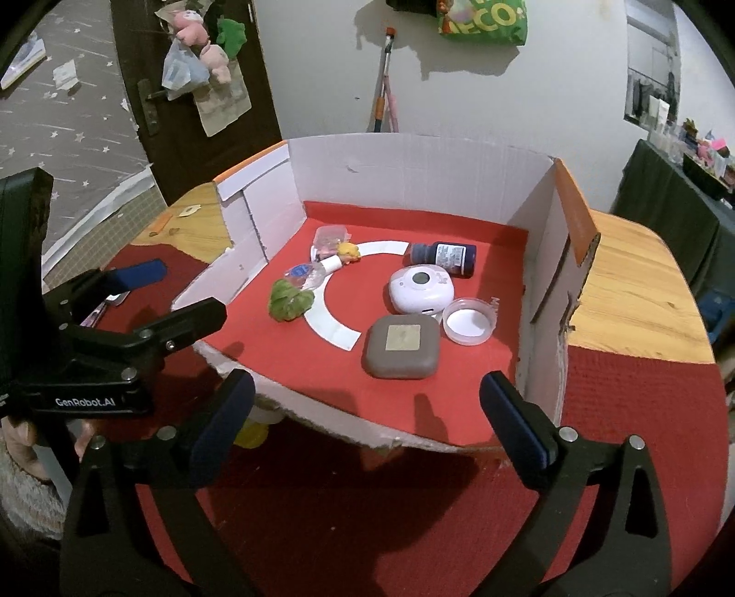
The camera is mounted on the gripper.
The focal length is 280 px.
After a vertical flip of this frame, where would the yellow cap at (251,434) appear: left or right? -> Left
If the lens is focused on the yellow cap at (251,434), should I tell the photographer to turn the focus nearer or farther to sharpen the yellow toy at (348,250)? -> Farther
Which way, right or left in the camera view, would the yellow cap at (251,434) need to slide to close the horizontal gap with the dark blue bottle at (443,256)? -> Right
